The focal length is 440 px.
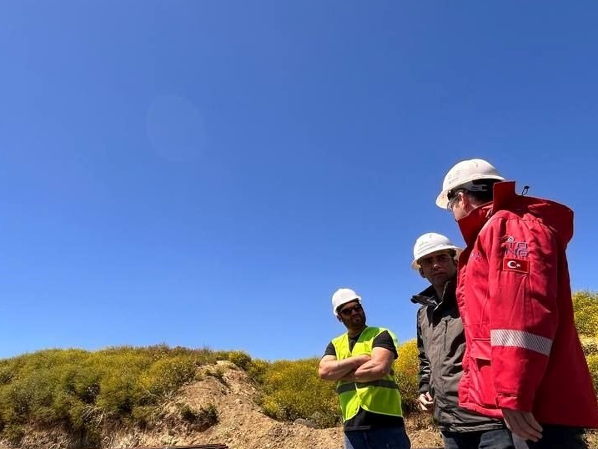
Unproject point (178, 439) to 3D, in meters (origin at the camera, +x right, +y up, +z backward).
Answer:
(-4.34, -7.69, -15.07)

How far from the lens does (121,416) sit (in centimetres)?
1580

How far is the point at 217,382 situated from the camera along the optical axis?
1764 cm

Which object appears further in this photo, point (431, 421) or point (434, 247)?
point (431, 421)

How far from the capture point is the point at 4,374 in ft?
59.9

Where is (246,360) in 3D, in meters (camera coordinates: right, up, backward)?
(-2.63, -6.50, -20.77)

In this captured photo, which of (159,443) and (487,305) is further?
(159,443)

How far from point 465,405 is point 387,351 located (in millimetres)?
1285

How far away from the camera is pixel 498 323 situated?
5.78 feet

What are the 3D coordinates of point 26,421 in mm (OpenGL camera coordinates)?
(-10563, -7659, -15423)

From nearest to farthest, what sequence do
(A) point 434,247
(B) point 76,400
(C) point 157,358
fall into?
(A) point 434,247 < (B) point 76,400 < (C) point 157,358

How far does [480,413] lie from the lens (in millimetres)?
2237

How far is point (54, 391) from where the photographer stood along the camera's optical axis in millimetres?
16208

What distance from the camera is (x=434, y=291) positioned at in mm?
3256

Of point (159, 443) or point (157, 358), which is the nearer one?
point (159, 443)

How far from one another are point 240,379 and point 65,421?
7.13 meters

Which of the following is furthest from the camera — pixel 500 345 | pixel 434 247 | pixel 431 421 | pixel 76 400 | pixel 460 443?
pixel 76 400

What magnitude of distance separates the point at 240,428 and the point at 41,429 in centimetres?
775

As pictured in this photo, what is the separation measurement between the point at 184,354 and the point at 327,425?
8618mm

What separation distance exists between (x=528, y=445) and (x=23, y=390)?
1956cm

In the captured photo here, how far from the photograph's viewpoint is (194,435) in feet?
49.9

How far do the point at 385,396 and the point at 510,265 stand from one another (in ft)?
6.32

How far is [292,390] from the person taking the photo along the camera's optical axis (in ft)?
55.2
